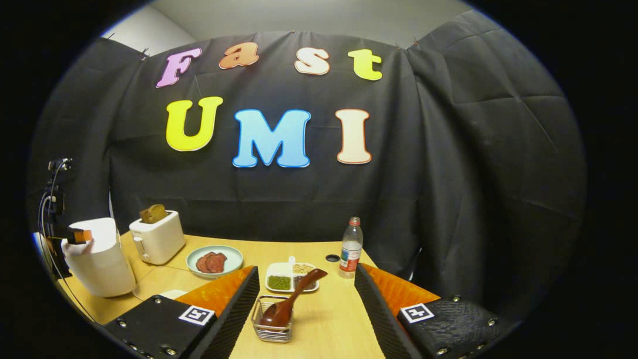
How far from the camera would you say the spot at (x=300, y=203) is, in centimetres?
85.0 centimetres
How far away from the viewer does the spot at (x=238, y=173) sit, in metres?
0.808 metres
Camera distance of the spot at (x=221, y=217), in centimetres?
80.4 centimetres
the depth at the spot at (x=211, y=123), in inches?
30.3 inches
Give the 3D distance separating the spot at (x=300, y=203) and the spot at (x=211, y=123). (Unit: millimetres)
621 millimetres
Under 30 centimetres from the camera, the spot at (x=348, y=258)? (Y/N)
N
